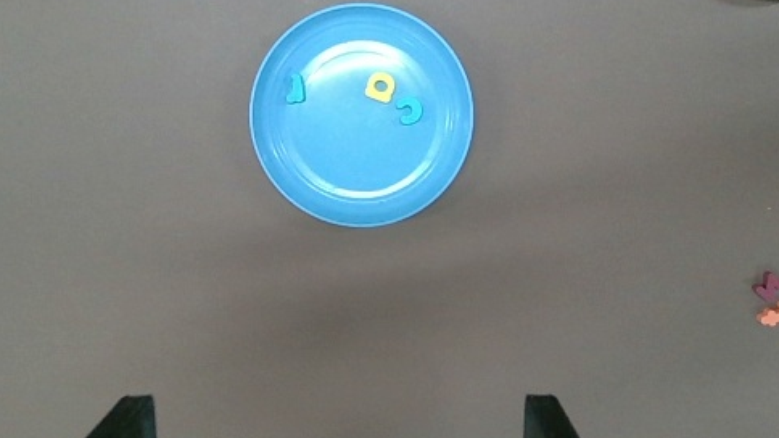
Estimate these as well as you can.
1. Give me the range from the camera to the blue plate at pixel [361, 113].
~57.1 cm
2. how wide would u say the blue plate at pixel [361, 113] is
~19.7 cm
